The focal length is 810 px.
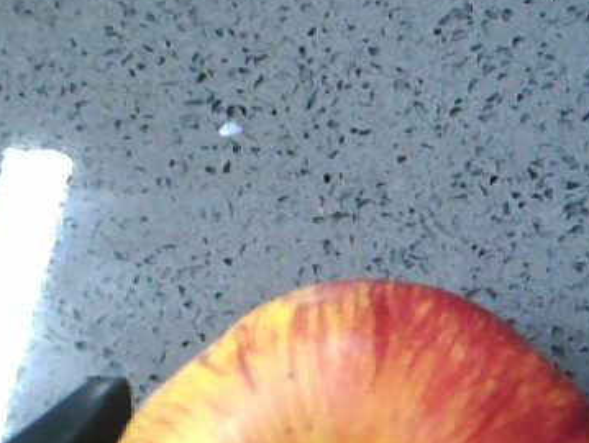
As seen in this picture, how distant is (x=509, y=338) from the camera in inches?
3.79

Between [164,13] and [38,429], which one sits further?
[164,13]

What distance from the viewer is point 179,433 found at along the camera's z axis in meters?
0.096

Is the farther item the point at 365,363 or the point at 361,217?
the point at 361,217

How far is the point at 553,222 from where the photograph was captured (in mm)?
159

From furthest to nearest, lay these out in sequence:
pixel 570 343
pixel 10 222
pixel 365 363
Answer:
1. pixel 10 222
2. pixel 570 343
3. pixel 365 363

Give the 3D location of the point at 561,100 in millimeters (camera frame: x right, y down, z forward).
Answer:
(56, -25, 165)

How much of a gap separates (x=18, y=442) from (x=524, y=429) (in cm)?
6.1

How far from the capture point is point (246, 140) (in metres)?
0.172

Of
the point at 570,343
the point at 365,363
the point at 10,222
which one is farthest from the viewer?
the point at 10,222

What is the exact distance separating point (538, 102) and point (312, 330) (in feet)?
0.309

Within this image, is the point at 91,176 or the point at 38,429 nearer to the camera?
the point at 38,429

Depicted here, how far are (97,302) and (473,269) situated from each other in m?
0.075

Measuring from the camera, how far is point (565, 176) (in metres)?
0.161

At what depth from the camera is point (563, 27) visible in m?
0.170

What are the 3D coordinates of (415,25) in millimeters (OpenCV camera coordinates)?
(26, -42, 174)

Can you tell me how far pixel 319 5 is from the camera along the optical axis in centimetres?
17.9

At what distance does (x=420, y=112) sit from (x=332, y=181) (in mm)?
24

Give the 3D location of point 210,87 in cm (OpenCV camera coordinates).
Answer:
(-1.8, -2.9, 17.6)

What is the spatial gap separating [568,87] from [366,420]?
104 mm

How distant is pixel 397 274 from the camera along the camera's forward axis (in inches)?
6.25

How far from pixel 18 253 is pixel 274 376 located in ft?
0.310

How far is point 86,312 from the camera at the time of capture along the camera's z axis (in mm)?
166
